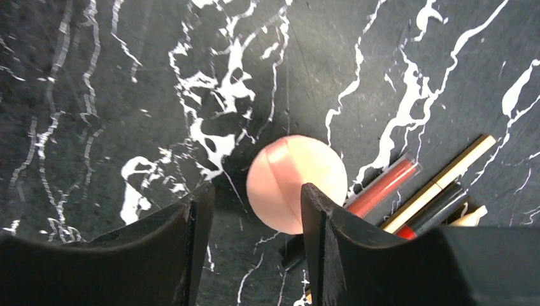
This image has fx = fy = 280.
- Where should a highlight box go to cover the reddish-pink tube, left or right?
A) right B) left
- A
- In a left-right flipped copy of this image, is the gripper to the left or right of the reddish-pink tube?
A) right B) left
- A
